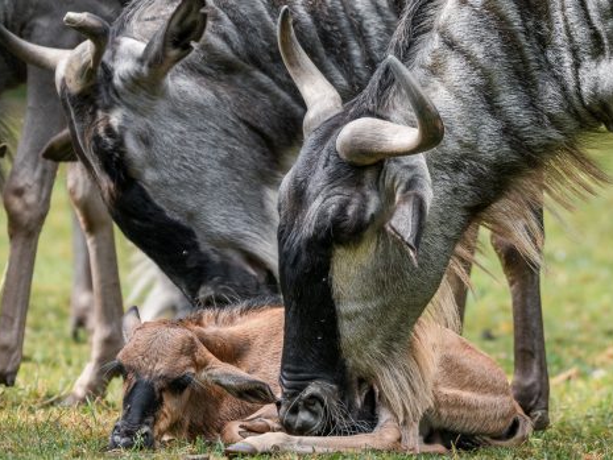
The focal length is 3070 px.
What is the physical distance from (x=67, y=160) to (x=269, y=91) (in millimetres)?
1363

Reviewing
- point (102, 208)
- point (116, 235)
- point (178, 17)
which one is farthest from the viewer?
point (116, 235)

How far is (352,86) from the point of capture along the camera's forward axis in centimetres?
1687

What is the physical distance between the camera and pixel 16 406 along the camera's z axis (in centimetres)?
1614

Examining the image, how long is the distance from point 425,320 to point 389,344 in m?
0.48

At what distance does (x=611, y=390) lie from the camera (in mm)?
19073

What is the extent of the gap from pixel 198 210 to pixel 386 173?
3.46 metres

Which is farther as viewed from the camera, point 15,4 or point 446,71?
point 15,4

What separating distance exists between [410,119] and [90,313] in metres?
10.2

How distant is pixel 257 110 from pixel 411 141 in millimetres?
4561

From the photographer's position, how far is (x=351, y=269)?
1270 cm

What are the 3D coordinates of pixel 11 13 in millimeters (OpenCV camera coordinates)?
(-1728, -1266, 17990)

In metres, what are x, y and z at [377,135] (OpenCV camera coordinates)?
(0.29, -0.38, 12.36)

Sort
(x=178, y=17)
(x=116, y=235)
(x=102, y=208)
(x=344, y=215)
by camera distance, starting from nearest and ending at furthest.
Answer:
(x=344, y=215), (x=178, y=17), (x=102, y=208), (x=116, y=235)

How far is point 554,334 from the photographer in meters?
24.6

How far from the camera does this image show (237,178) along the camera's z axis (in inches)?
639

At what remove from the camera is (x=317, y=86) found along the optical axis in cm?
1393

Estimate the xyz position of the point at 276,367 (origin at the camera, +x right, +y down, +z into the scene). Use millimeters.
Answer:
(-136, 614, 13745)

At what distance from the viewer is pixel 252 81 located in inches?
654

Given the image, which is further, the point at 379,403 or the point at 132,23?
the point at 132,23

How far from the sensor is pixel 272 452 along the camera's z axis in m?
12.2

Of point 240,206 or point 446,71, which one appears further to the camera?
point 240,206

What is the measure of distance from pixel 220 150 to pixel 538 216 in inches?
87.0
